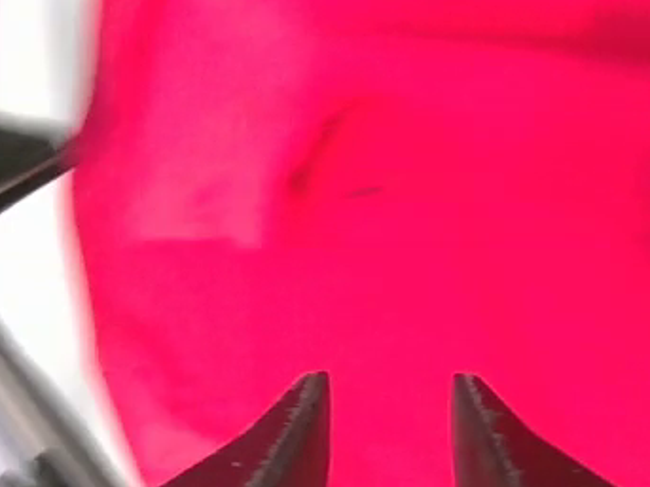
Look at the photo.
Q1. Is the spot at [0, 338] farther from the camera than the spot at [446, 88], or is it the other way around? Answer in JSON.
A1. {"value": "spot at [0, 338]"}

Q2. Is it the spot at [573, 482] or the spot at [626, 478] that's farther from the camera? Answer in JSON.
A2. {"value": "spot at [626, 478]"}

Q3. If I'm looking through this camera, how far away is the spot at [628, 442]? (in millimeters) Answer in JSON.
A3. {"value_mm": 218}

Q4. Depth of the spot at [618, 465] from the viewer? (in millimeters) Answer in JSON.
A4. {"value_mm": 221}

Q5. How far does the camera sit from the spot at [8, 450]? (in millimeters) Answer in JSON.
A5. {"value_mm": 594}

